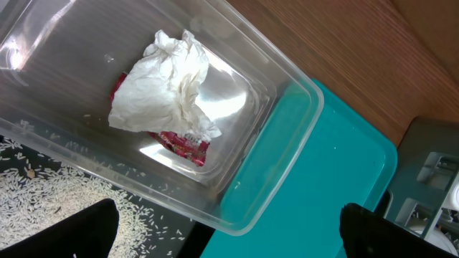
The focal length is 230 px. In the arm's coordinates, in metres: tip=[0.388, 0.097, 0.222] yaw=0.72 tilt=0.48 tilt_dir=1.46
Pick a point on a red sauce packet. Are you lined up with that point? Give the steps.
Red sauce packet: at (185, 146)
Where the gripper would land: (172, 138)
Error right in the picture ≈ 0.014 m
Error up in the picture ≈ -0.011 m
Picture right, in the arm's axes = (cos(yaw), sin(yaw)) = (cos(0.72), sin(0.72)) = (0.752, 0.659)
Picture up, in the arm's axes = (-sin(yaw), cos(yaw)) = (-0.659, 0.752)
Move = error right × picture right + error up × picture up = 0.014 × (0.752, 0.659) + (-0.011) × (-0.659, 0.752) = (0.018, 0.001) m
New position = tip + move = (0.388, 0.097) + (0.018, 0.001) = (0.406, 0.098) m
Length of the move = √(0.018² + 0.001²) = 0.018 m
Lined up (within 0.02 m)? 0.018 < 0.02, so yes
